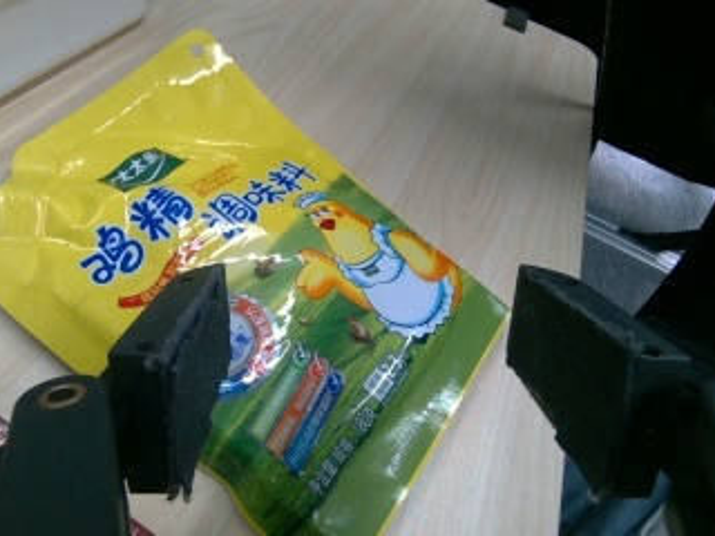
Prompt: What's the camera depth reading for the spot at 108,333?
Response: around 0.154 m

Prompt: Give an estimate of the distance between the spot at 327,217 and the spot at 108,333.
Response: around 0.094 m

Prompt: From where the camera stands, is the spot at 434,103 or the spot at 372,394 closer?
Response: the spot at 372,394

